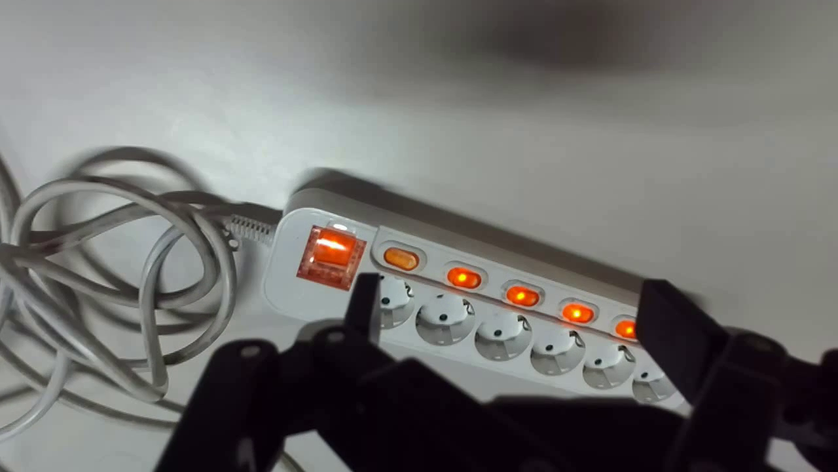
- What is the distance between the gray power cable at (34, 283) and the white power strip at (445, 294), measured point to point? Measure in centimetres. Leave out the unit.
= 24.1
